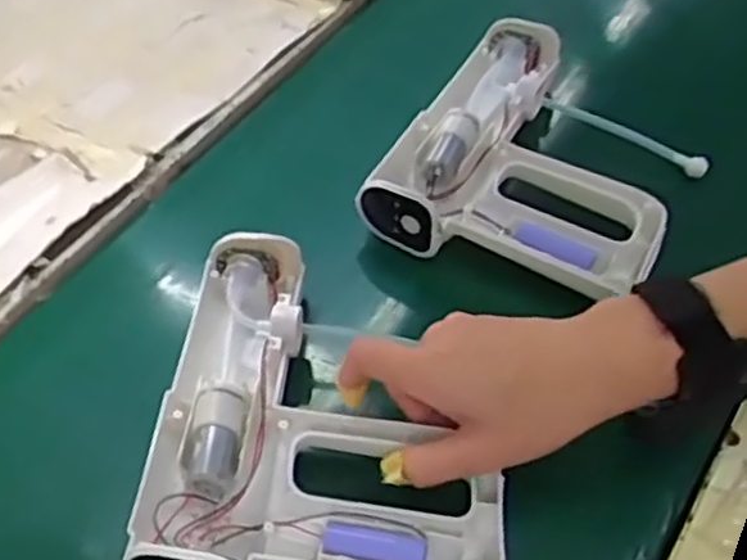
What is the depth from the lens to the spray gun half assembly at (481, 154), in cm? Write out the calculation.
Edges: (436, 96), (650, 273)
True size parallel to the image plane ≈ 19.0 cm
Size in the image = sqrt((650 - 436)^2 + (273 - 96)^2) = 278 px
Focal length ≈ 880 px
Distance = focal length * true size / size in the image = 880 * 19.0 / 278 = 60.1 cm
